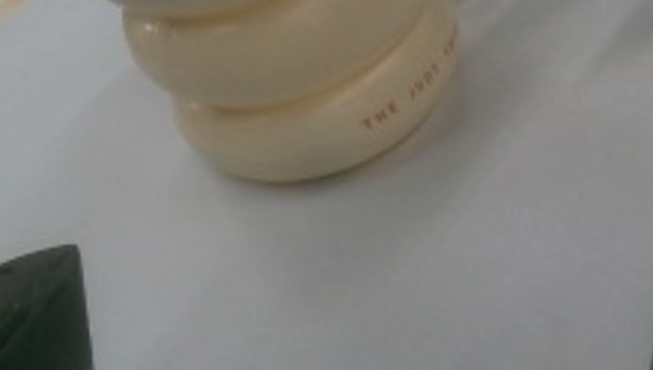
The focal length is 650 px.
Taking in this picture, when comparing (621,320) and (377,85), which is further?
(377,85)

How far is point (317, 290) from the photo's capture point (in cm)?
18.6

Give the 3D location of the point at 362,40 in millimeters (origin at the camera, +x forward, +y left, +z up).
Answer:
(181, -10, 39)

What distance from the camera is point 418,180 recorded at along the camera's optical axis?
0.670ft

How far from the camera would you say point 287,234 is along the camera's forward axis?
8.07 inches

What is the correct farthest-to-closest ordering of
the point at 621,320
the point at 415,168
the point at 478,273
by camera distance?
the point at 415,168 > the point at 478,273 > the point at 621,320

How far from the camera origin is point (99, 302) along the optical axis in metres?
0.210

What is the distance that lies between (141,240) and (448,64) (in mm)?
119

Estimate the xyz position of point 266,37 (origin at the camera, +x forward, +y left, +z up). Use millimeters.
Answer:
(173, 16, 39)

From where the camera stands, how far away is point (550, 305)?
0.530ft

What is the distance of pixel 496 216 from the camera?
185 millimetres

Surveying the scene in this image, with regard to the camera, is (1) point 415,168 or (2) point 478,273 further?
(1) point 415,168

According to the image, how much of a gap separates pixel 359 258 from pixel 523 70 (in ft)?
0.294

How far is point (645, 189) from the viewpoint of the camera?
6.95 inches

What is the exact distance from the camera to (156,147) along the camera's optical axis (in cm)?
25.8

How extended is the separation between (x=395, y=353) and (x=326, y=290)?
0.098 feet

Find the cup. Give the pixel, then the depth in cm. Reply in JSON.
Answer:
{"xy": [266, 10], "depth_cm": 17.0}

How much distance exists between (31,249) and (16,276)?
17.4 cm
